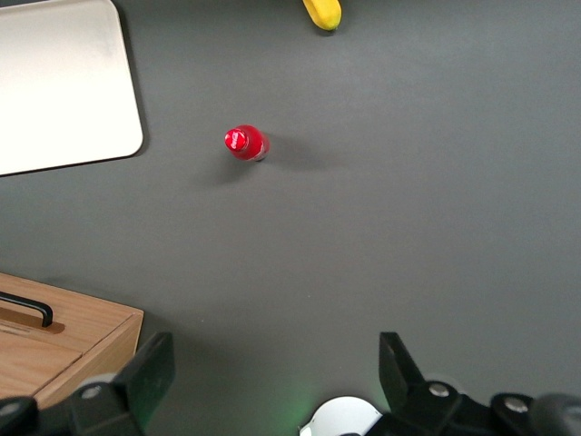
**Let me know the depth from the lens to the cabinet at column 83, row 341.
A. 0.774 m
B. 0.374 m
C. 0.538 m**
C.

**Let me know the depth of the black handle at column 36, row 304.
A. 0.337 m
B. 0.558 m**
B.

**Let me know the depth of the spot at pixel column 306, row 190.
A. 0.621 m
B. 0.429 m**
A.

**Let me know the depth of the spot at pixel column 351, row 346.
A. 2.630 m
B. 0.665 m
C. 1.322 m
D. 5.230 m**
B.

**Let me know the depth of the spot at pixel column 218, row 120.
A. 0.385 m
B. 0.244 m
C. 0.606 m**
C.

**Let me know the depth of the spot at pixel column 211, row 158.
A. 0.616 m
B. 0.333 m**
A.

